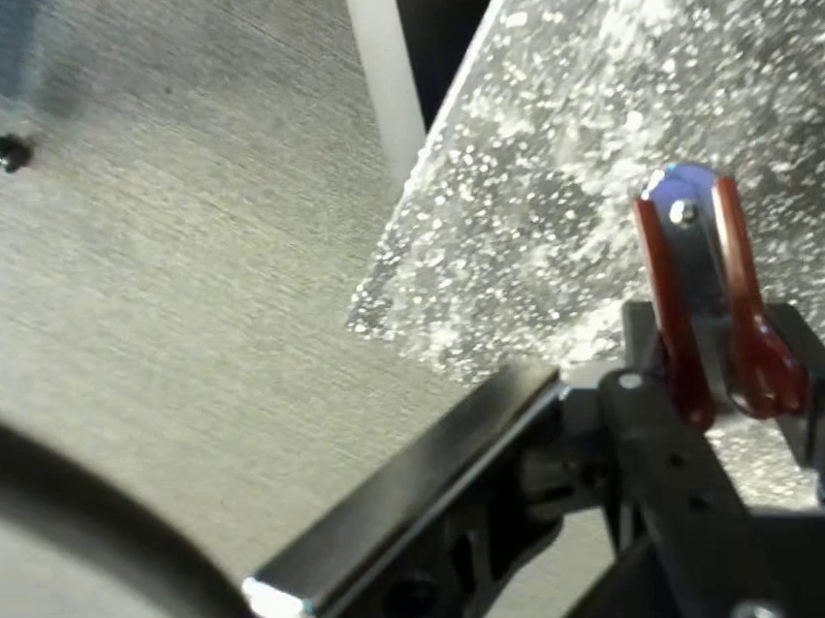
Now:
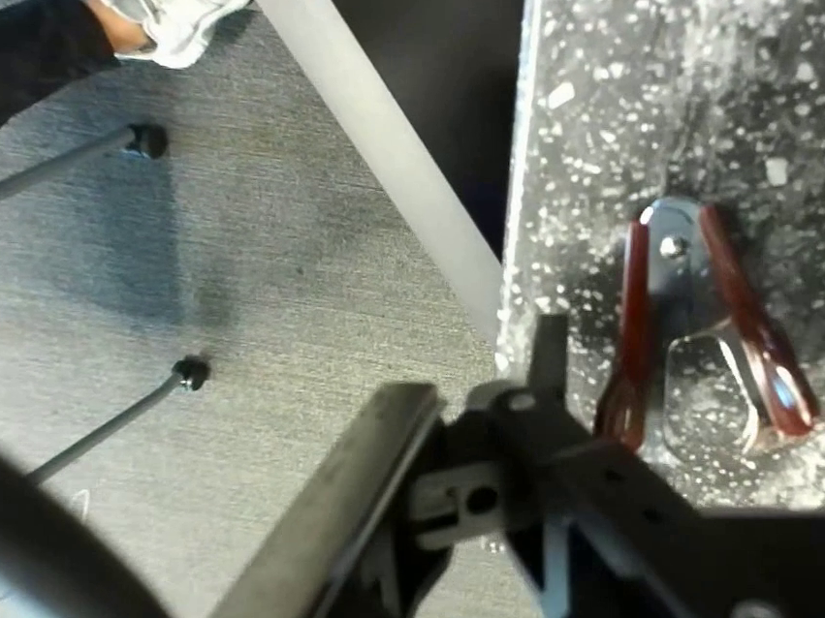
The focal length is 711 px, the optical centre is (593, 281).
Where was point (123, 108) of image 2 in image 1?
out of view
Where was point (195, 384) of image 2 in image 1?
[10, 166]
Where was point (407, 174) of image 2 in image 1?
[376, 32]
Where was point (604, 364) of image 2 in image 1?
[481, 212]
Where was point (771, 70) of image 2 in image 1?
[648, 55]
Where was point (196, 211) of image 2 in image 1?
out of view
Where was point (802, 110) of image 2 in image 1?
[658, 88]
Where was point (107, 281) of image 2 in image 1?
out of view
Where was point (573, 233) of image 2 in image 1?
[491, 114]
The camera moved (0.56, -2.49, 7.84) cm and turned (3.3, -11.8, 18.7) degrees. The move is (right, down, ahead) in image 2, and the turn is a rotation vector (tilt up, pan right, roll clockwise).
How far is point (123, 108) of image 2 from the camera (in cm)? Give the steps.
In image 1: out of view, so can't triangulate
Estimated depth ≈ 107.8 cm
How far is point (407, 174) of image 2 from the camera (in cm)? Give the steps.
In image 1: (376, 32)
Lens distortion: small
With the camera's turn undone = (376, 32) rotated by (-3.3, 11.8, -18.7) degrees = (472, 142)
Parallax in x = 472 − 407 = 65 px
Pixels from centre = 472 − 593 = -121 px
Depth = (focal length × move right − pixels from centre × move ahead) ÷ parallax = (711 × 0.56 − (-121) × 7.84) ÷ 65 = (398.16 − (-948.64)) ÷ 65 = 1346.8 ÷ 65 = 20.7 cm
